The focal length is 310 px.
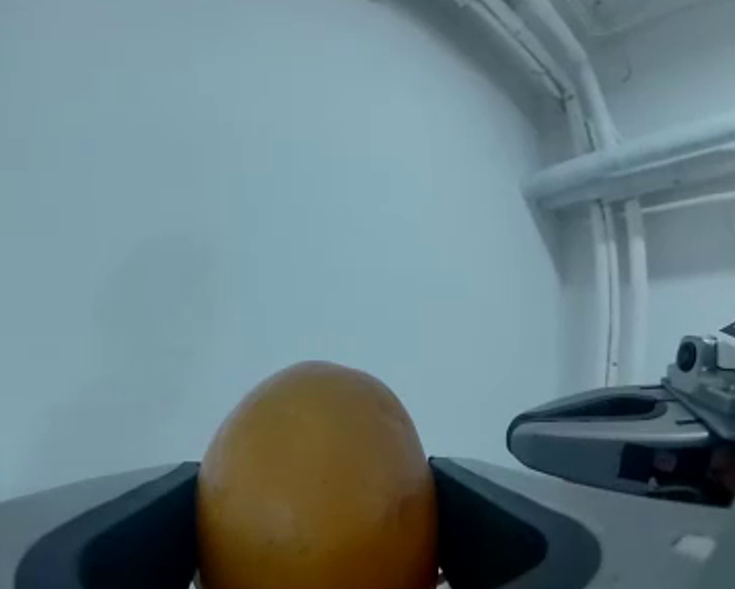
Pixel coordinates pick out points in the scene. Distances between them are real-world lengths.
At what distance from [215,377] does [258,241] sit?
14.83 inches

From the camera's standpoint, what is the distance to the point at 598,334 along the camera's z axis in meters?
1.501

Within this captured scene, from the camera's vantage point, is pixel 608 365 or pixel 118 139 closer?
pixel 118 139

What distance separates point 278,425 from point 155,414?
763mm

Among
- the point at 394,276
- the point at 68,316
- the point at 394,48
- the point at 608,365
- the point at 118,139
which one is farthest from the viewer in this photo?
the point at 608,365

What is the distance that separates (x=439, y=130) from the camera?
129.9cm

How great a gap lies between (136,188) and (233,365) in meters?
0.516

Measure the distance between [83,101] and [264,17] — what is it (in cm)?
69.5

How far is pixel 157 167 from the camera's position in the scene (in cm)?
65.5

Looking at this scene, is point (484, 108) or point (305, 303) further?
point (484, 108)

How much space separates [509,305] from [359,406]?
1.555 metres

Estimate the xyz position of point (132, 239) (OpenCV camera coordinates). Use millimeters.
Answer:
(-555, -137, 613)

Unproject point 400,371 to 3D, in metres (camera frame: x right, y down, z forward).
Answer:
(0.114, 0.261, 1.039)

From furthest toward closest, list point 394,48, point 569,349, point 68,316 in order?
point 569,349 → point 394,48 → point 68,316

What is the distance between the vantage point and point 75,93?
523 mm

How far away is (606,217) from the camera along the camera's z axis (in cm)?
159.1

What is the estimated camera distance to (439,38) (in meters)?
1.433

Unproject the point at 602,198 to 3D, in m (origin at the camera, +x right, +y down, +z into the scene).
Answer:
(1.366, -0.552, 1.590)

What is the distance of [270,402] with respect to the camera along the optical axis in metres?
0.073

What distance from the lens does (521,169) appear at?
1.712 meters

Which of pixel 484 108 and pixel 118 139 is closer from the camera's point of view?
pixel 118 139

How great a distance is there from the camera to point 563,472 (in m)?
0.138

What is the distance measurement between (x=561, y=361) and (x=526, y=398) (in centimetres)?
50.3
